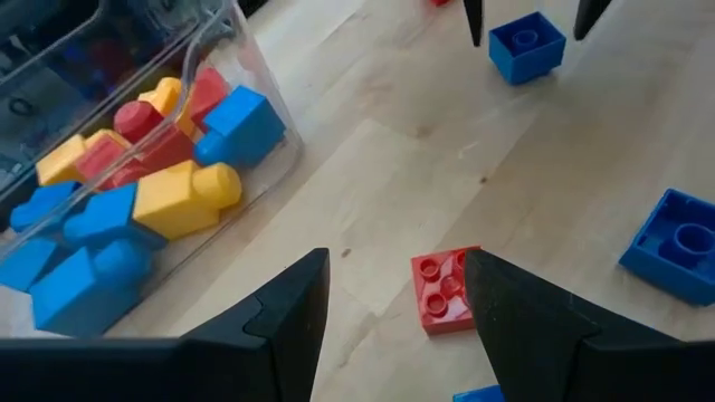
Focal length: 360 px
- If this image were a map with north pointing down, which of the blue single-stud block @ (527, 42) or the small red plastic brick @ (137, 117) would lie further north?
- the small red plastic brick
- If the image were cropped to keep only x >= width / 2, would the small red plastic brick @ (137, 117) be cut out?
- yes
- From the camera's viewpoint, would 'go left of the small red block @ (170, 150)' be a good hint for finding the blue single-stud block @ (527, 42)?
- no
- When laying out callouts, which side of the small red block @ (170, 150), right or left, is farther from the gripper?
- left
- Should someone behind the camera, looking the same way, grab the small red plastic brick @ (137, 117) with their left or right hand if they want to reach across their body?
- right
